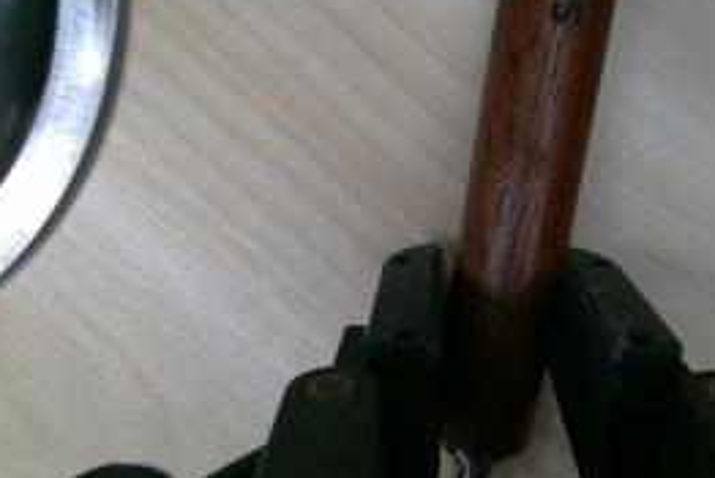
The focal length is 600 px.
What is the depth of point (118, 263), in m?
0.112
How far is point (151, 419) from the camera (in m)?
0.116
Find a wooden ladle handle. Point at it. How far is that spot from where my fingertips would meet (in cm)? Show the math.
Where the fingertips would meet: at (483, 283), depth ≈ 11.2 cm
Wooden ladle handle: at (533, 181), depth ≈ 7.8 cm
Ahead = object depth − fingertip depth = 7.8 − 11.2 = -3.4 cm
Right of the fingertips ≈ 0.4 cm
Down from the fingertips ≈ -1.5 cm
Total distance = √(ahead² + right² + down²) = √((-3.4)² + 0.4² + (-1.5)²) = 3.7 cm
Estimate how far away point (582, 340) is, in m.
0.075
